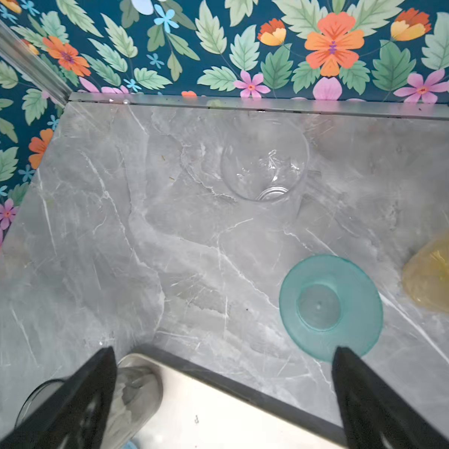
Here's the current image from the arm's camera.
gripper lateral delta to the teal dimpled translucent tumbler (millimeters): 93 to the right
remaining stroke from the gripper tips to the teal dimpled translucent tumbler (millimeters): 92
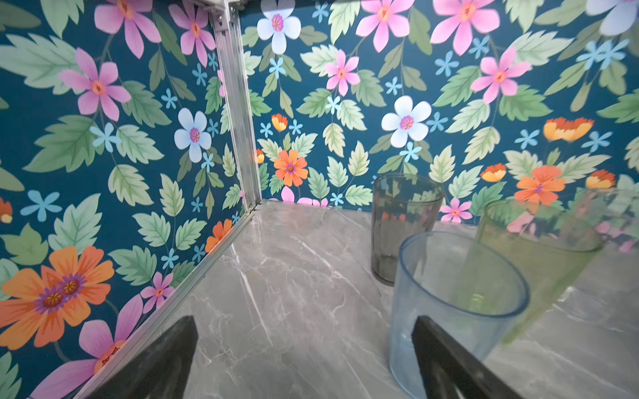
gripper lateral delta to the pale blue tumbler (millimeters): 148 to the right
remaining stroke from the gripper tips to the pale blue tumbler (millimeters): 74
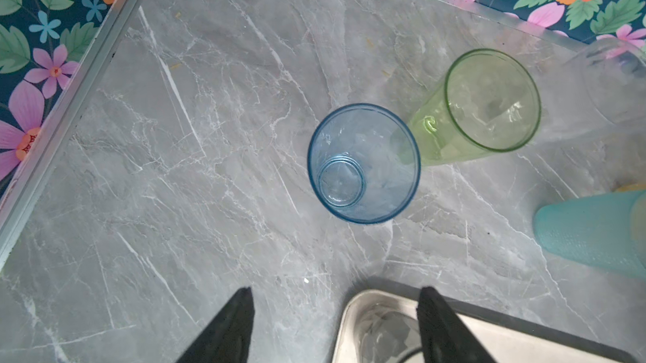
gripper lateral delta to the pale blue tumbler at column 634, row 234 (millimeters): 260 to the right
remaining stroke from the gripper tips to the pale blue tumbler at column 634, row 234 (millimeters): 115
